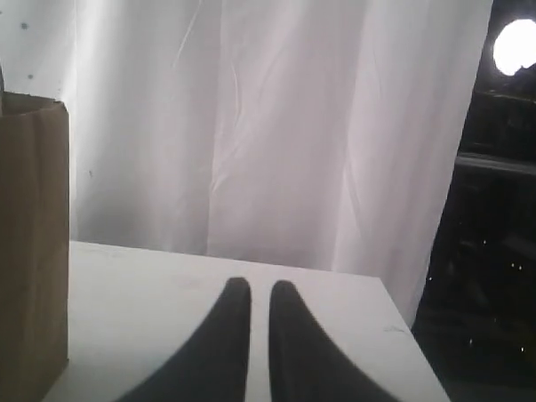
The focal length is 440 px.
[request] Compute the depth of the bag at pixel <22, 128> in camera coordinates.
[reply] The camera is 31.0 centimeters from the bag at pixel <22, 128>.
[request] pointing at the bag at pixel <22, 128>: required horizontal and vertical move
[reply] 16.5 centimeters left and 0.7 centimeters up in the gripper frame.
